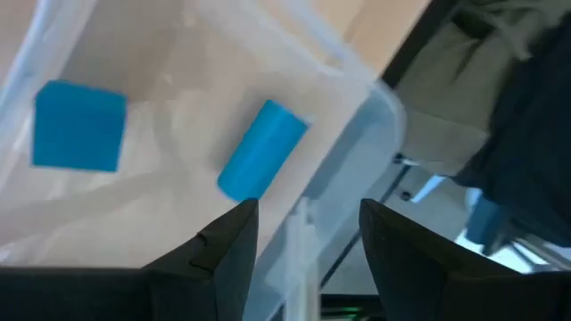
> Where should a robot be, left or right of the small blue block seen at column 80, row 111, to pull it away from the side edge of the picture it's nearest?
right
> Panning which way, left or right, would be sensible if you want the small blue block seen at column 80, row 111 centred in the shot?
left
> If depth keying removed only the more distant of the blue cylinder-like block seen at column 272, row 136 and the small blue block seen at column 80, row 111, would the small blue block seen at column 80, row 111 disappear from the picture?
no
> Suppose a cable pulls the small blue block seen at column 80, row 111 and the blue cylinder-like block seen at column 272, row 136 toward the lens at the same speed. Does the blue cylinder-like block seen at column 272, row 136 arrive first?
no
